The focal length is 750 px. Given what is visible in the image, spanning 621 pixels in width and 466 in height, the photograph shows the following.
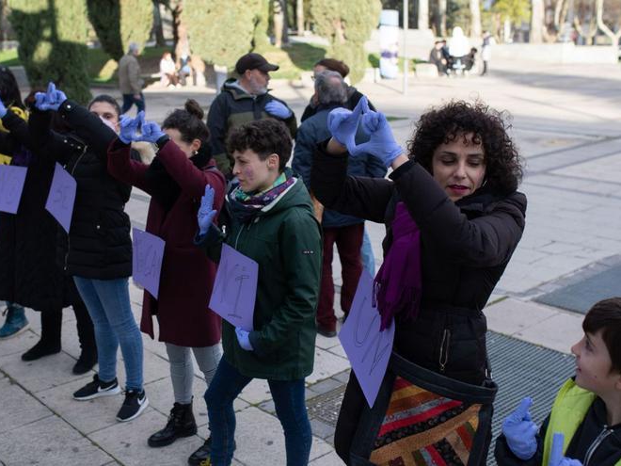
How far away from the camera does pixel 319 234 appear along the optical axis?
2.98m

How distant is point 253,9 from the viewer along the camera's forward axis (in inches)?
605

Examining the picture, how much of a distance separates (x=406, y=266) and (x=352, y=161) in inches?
110

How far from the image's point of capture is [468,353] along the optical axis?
91.5 inches

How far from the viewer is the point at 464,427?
7.71ft

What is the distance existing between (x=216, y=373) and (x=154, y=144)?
44.0 inches

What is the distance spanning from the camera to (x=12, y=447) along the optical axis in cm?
378

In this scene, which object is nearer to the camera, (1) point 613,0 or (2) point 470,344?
(2) point 470,344

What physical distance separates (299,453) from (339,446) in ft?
2.10

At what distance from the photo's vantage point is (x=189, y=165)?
3.28 metres

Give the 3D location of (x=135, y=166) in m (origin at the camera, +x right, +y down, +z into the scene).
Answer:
(-0.82, -0.31, 3.48)

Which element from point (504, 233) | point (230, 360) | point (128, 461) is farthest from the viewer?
point (128, 461)

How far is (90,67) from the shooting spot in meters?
31.8

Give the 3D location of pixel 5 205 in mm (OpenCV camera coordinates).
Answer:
(-1834, -164, 4425)

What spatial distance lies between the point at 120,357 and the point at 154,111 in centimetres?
1528

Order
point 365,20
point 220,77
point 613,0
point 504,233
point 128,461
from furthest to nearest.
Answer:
point 613,0 > point 365,20 > point 220,77 > point 128,461 > point 504,233

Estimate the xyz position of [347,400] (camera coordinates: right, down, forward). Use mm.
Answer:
(124, 562, 2527)

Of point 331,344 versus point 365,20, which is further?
point 365,20

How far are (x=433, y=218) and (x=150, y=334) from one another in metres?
2.23

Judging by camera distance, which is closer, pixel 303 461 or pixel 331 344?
pixel 303 461

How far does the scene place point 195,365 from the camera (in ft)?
15.8

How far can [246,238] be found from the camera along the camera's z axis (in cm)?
299

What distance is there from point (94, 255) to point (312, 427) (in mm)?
1457
